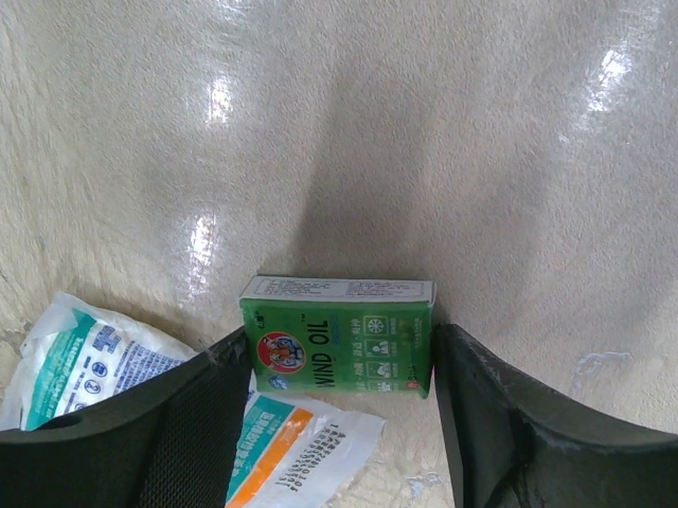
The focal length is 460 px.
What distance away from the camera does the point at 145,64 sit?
0.124m

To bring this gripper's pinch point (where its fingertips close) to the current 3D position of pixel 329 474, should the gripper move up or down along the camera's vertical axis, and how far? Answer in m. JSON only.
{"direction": "down", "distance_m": 0.063}

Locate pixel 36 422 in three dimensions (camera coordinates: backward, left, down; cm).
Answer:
(-17.0, 10.8, 6.1)

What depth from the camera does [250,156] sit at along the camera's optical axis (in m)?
0.131

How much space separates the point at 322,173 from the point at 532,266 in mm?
69

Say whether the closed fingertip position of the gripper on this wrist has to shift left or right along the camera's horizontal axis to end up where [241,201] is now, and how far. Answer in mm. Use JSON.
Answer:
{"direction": "left", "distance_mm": 33}

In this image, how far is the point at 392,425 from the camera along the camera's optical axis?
0.171m

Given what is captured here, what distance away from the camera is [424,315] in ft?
0.416

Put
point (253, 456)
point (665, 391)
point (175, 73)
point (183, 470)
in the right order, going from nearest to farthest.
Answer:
point (183, 470) < point (175, 73) < point (665, 391) < point (253, 456)

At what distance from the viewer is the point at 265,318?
0.442 ft

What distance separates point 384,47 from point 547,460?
0.323ft

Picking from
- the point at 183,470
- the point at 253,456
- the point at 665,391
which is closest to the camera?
the point at 183,470

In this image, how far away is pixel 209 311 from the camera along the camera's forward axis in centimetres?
15.7

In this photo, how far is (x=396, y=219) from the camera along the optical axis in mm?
134

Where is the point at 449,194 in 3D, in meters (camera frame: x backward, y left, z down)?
(-0.128, -0.032, -0.017)

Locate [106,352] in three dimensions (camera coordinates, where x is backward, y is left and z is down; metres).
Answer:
(-0.155, 0.076, 0.033)

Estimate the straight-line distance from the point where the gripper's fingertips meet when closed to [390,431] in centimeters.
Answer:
5.0

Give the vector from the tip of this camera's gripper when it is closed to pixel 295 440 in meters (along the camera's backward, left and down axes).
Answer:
(-0.024, 0.021, 0.044)

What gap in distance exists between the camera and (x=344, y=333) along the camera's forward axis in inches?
5.21

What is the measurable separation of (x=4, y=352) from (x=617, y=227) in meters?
0.216

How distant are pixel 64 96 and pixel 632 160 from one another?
6.18 inches

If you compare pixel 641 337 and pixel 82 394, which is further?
pixel 82 394

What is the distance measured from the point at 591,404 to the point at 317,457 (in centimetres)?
10.4

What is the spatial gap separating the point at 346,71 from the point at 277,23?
21mm

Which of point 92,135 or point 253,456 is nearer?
point 92,135

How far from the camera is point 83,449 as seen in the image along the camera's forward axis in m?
0.062

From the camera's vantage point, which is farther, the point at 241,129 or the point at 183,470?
the point at 241,129
